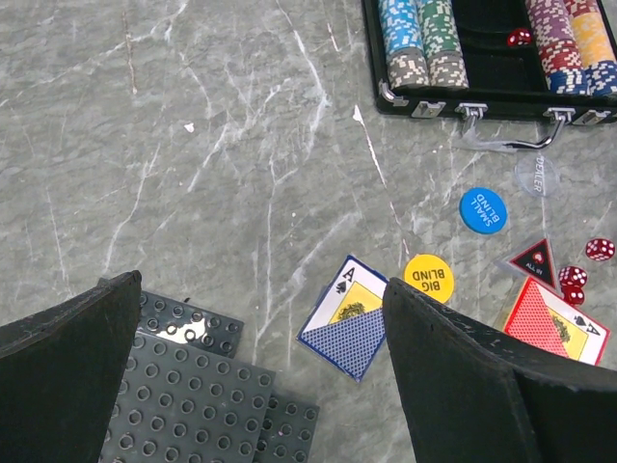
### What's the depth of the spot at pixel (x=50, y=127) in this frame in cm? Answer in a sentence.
The distance from the camera to the spot at pixel (x=50, y=127) is 37.8 centimeters.

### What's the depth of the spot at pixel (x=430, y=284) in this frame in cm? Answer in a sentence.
The distance from the camera to the spot at pixel (x=430, y=284) is 40.4 centimeters.

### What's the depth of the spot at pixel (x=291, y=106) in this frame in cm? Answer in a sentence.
The distance from the camera to the spot at pixel (x=291, y=106) is 43.9 centimeters.

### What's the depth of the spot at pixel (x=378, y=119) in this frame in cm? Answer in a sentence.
The distance from the camera to the spot at pixel (x=378, y=119) is 45.6 centimeters.

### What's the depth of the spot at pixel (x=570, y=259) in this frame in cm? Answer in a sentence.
The distance from the camera to the spot at pixel (x=570, y=259) is 45.1 centimeters.

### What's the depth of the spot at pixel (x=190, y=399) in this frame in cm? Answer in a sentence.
The distance from the camera to the spot at pixel (x=190, y=399) is 28.9 centimeters.

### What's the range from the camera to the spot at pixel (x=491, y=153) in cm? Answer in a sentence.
The camera's distance to the spot at pixel (x=491, y=153) comes out to 47.2 centimeters.

